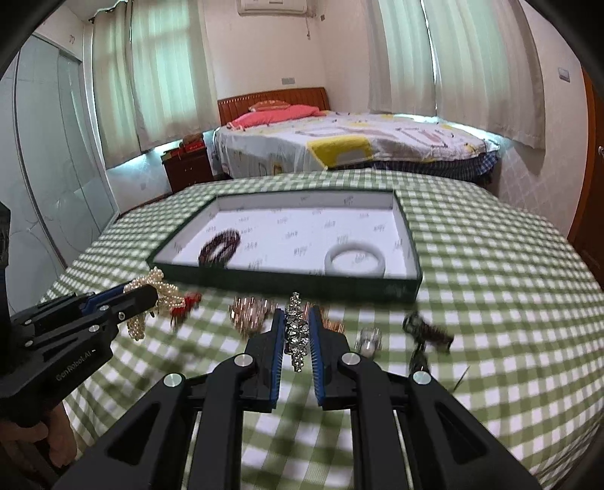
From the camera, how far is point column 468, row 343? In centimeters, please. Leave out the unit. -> 15.3
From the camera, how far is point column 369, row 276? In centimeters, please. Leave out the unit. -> 19.2
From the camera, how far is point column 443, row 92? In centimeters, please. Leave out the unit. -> 109.6
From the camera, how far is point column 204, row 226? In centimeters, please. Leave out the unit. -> 39.3
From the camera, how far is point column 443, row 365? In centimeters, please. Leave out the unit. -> 14.5
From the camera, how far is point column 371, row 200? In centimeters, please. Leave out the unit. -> 35.6
